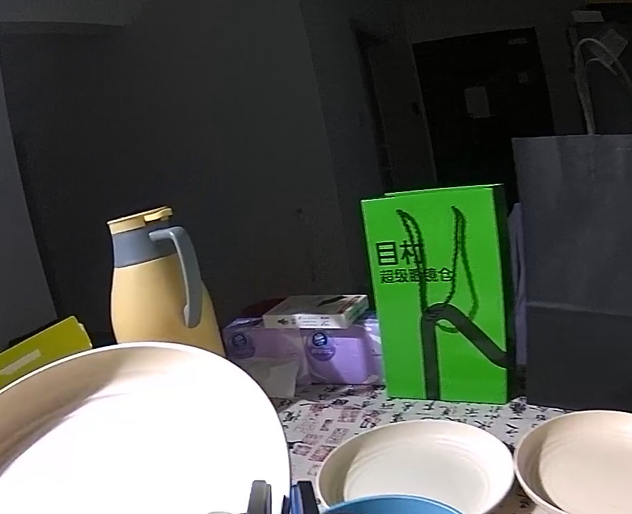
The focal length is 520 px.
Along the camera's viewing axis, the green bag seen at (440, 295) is 64.7 centimeters out.
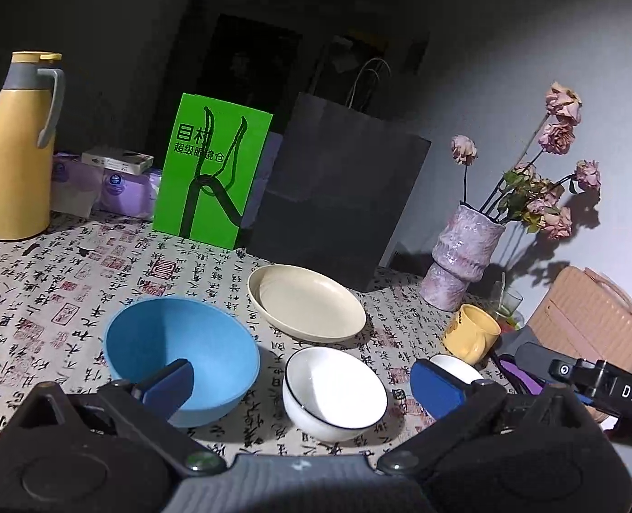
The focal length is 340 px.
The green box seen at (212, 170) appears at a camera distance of 59.9 centimeters.
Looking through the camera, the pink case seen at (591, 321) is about 53.7 centimeters away.
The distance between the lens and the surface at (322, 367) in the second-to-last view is 77.1 centimeters.
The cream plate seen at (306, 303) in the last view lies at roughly 58.1 centimeters from the camera.
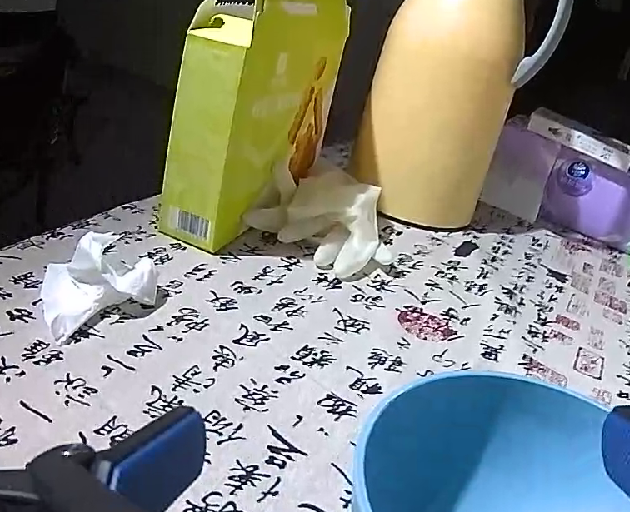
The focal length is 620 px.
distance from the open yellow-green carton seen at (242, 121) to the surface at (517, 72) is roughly 28.4 centimeters
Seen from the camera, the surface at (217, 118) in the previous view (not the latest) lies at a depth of 56.2 centimeters.
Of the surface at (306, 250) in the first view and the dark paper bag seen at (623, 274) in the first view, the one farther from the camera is the surface at (306, 250) in the first view.
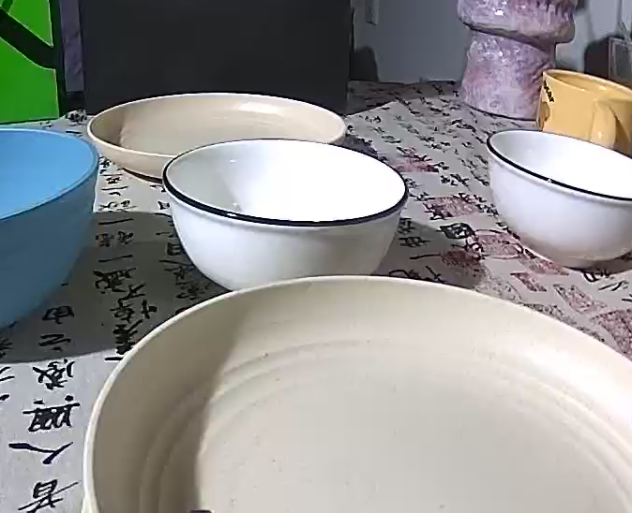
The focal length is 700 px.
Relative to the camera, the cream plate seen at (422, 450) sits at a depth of 22.4 centimeters.
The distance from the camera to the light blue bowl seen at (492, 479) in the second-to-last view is 27.2 centimeters.
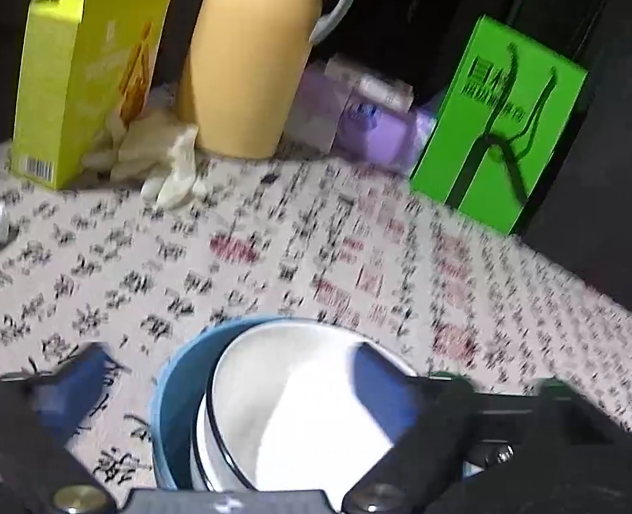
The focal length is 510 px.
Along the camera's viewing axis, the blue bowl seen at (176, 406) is 20.0 centimeters out.
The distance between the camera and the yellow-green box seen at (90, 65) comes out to 36.8 centimeters.
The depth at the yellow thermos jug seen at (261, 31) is 51.4 centimeters.
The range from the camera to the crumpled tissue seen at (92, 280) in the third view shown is 35.9 centimeters.
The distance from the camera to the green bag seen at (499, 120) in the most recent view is 68.3 centimeters.
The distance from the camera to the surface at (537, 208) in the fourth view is 39.2 centimeters.
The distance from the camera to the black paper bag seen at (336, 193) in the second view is 63.0 centimeters.
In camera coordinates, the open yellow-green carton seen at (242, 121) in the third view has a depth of 42.9 centimeters.
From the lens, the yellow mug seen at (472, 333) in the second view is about 56.2 centimeters away.
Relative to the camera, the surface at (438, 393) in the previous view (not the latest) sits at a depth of 24.7 centimeters.
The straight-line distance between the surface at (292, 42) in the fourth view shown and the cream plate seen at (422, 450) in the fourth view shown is 51.3 centimeters.
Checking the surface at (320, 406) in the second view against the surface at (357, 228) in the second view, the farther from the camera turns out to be the surface at (357, 228) in the second view.
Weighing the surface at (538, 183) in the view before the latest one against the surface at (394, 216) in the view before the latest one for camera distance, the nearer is the surface at (394, 216) in the view before the latest one.
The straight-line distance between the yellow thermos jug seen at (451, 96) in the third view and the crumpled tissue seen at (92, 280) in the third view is 36.7 centimeters.
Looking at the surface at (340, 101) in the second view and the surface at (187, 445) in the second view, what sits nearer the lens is the surface at (187, 445) in the second view.
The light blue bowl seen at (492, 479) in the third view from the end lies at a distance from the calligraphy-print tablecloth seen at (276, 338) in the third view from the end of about 16.4 centimeters.
